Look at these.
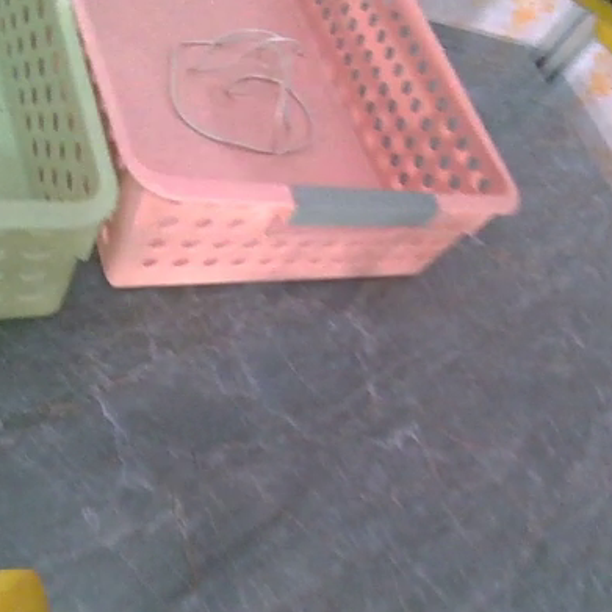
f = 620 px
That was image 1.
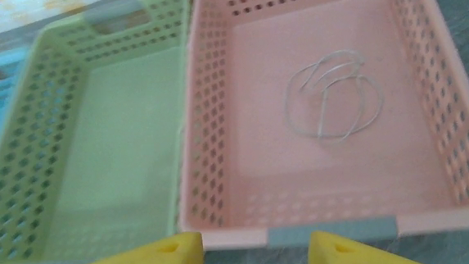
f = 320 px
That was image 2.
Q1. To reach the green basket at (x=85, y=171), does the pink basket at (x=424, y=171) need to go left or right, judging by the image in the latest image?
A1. left

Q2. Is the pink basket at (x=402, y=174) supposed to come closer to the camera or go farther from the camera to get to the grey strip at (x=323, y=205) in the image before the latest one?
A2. closer

